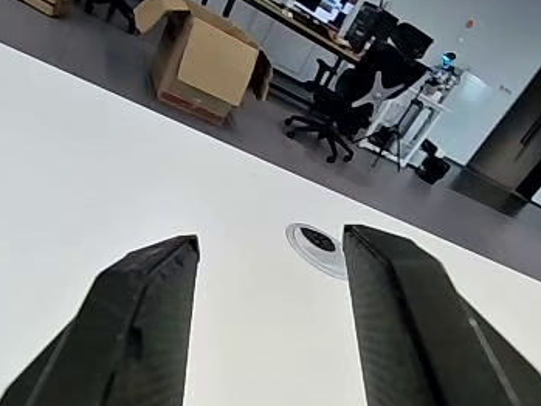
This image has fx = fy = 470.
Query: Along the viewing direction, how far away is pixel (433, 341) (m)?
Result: 0.063
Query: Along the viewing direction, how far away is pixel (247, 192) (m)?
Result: 0.448
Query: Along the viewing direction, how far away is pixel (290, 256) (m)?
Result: 0.387
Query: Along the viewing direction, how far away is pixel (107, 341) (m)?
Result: 0.059
